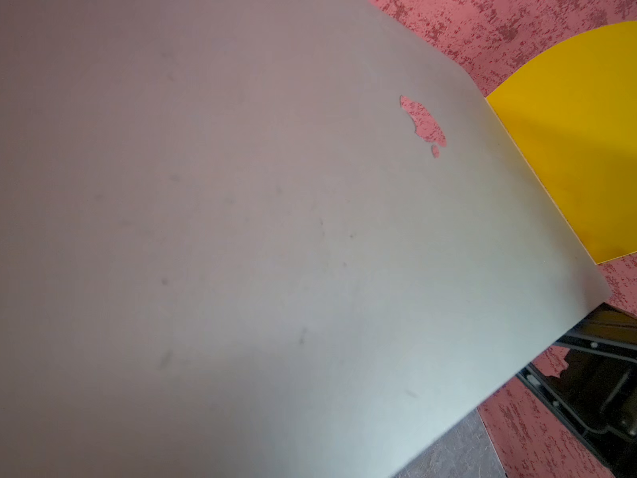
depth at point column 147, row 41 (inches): 3
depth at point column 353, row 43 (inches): 6
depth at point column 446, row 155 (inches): 6
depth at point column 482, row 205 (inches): 6
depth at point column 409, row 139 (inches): 5
